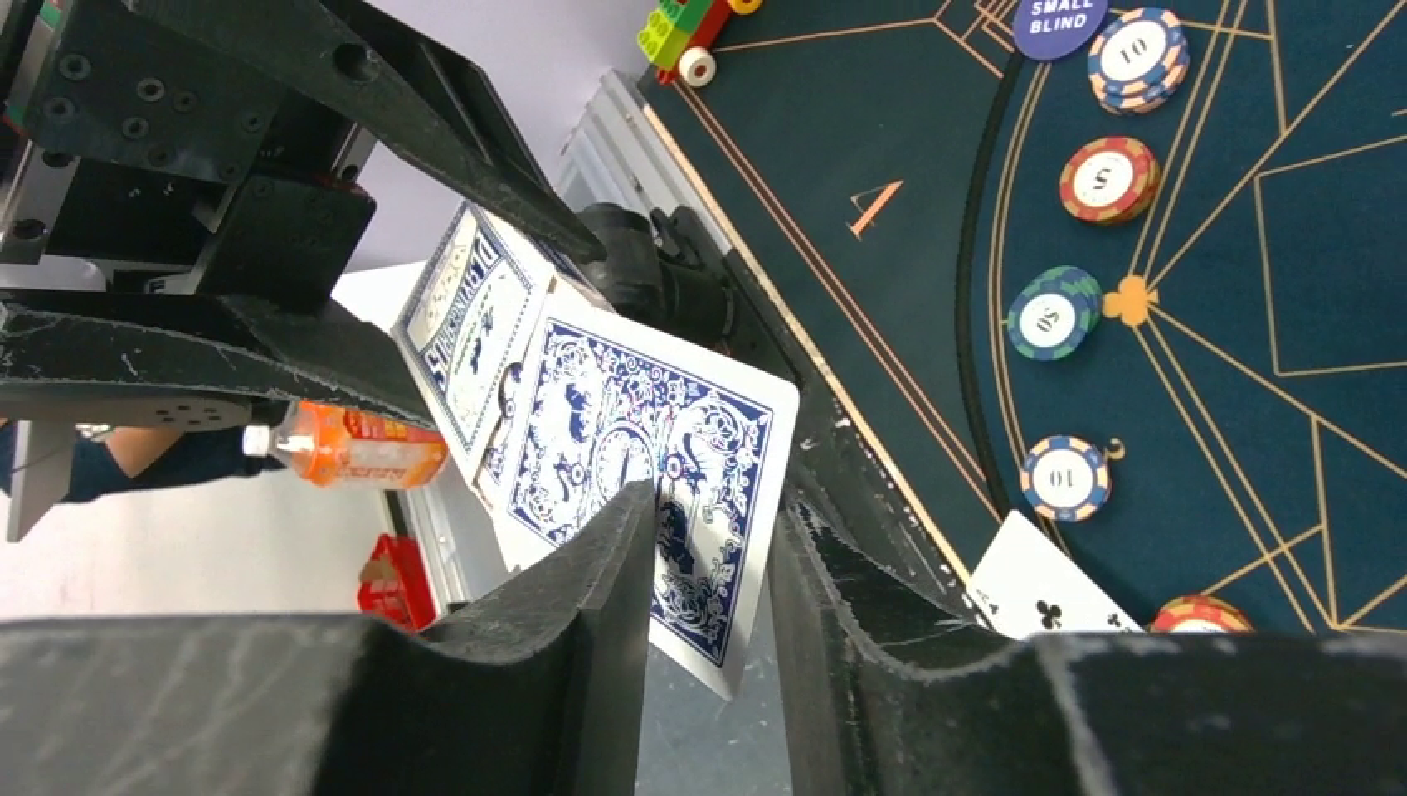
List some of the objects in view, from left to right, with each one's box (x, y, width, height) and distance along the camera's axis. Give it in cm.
orange bottle: [244, 401, 204, 88]; 74.5 cm
white playing card: [392, 202, 162, 271]; 20.8 cm
white playing card: [473, 274, 126, 238]; 19.3 cm
white playing card: [967, 511, 175, 129]; 36.9 cm
poker chip: [1005, 265, 97, 97]; 35.3 cm
poker chip: [1020, 436, 92, 86]; 34.4 cm
poker chip: [1059, 136, 97, 88]; 34.1 cm
poker chip: [1088, 7, 103, 107]; 33.5 cm

